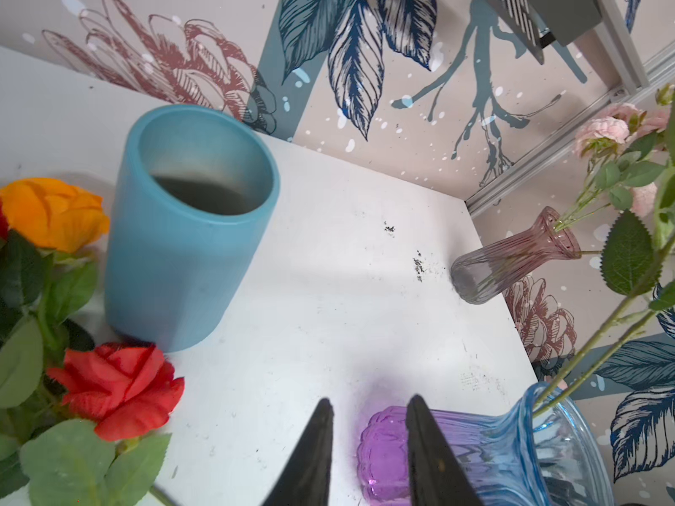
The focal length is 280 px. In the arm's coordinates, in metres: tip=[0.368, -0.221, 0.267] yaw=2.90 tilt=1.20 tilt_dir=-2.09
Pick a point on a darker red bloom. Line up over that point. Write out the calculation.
Darker red bloom: at (125, 388)
Spot straight below the gripper: (204, 455)
Offset right in the image: about -0.075 m
Offset up in the image: about 0.034 m
Image right, in the arm's axes = (cos(yaw), sin(yaw)) = (cos(2.90), sin(2.90)) = (-0.971, 0.239)
Image up, in the arm's axes = (-sin(yaw), cos(yaw)) = (-0.239, -0.971)
Move = offset right * image right + offset up * image up = -0.075 * (-0.971, 0.239) + 0.034 * (-0.239, -0.971) = (0.065, -0.051) m
Goal = tip + move = (0.368, -0.221) + (0.065, -0.051) = (0.433, -0.272) m
Distance to move = sqrt(0.065^2 + (-0.051)^2) = 0.083 m
Lined up already (within 0.02 m)? 0.083 >= 0.02, so no
